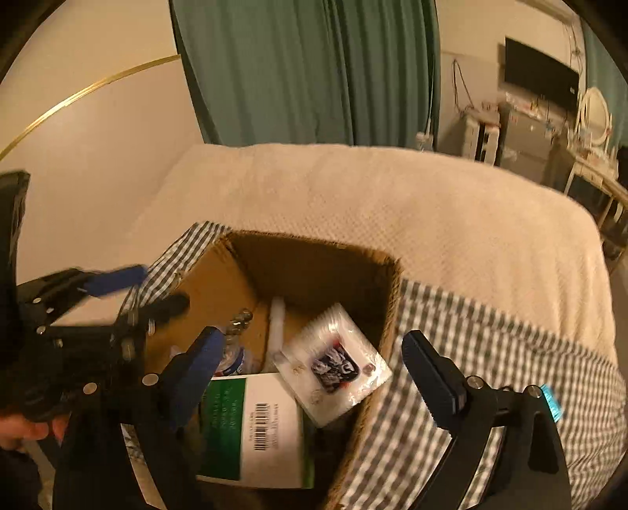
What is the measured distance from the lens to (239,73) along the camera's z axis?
35.89 inches

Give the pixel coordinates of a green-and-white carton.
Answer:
(254, 428)

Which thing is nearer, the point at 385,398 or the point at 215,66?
the point at 385,398

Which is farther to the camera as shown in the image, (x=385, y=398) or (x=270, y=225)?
(x=270, y=225)

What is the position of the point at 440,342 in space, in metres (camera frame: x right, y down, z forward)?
(0.169, 0.103, 0.274)

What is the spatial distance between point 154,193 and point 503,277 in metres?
0.927

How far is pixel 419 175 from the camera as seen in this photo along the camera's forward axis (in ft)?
1.390

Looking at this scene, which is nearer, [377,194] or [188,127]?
[377,194]

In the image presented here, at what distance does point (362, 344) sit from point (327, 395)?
40 mm

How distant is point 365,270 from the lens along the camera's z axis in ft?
0.724

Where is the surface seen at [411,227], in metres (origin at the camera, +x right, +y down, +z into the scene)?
(0.161, -0.059, 0.366)

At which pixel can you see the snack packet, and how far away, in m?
(333, 362), 0.144 m

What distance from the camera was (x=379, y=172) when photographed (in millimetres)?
459

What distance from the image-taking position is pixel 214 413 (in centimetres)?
13.1

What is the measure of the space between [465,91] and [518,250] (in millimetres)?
1873

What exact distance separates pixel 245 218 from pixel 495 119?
177.3 centimetres

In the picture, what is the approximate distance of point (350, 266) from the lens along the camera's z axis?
0.227 meters

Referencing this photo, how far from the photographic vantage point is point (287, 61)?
1164 millimetres

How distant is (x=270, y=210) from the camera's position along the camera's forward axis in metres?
0.465
